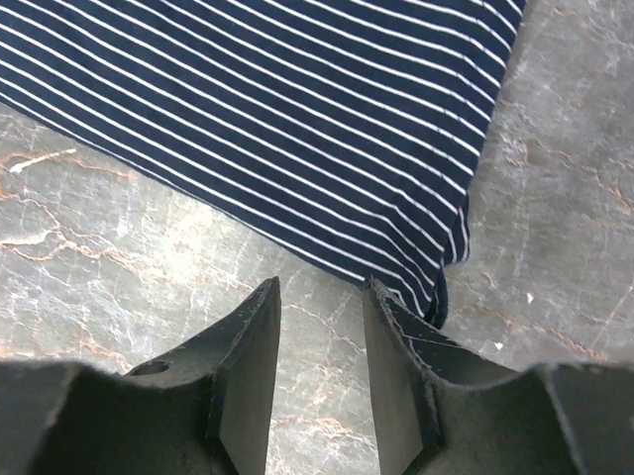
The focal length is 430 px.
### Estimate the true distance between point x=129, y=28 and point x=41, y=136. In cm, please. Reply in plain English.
The vector from point x=129, y=28 to point x=41, y=136 has a length of 6.4 cm.

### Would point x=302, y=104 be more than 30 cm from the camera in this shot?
nope

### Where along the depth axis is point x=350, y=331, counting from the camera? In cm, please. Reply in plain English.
The distance between the lens and point x=350, y=331 is 18.7 cm.

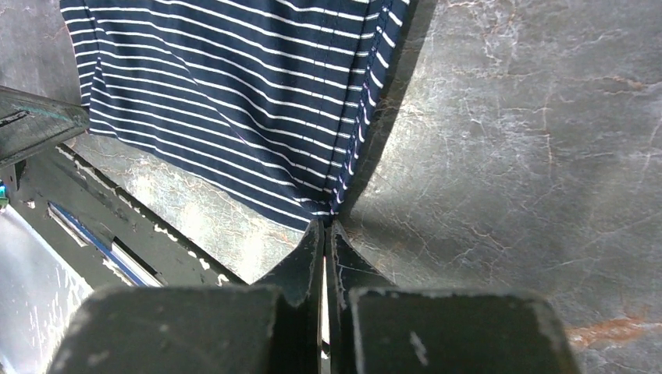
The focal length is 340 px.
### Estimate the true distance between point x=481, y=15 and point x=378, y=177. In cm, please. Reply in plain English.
The vector from point x=481, y=15 to point x=378, y=177 has a length of 6.6 cm.

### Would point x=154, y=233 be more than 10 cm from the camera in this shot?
yep

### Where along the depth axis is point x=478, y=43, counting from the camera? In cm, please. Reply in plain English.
The distance between the lens and point x=478, y=43 is 10.8 cm.

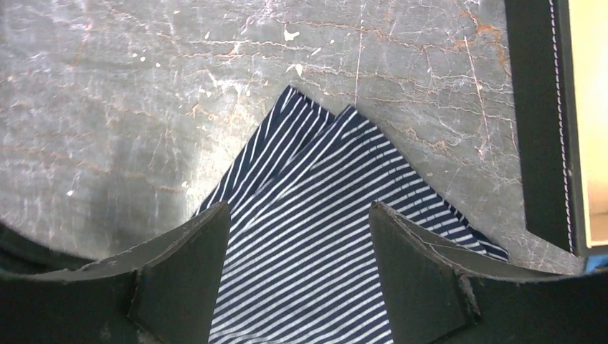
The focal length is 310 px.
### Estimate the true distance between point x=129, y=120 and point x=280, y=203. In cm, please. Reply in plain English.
The vector from point x=129, y=120 to point x=280, y=203 has a length of 14.1 cm.

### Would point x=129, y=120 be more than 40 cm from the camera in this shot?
nope

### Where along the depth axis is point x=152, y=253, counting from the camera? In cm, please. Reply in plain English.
The distance between the lens and point x=152, y=253 is 8.5 cm.

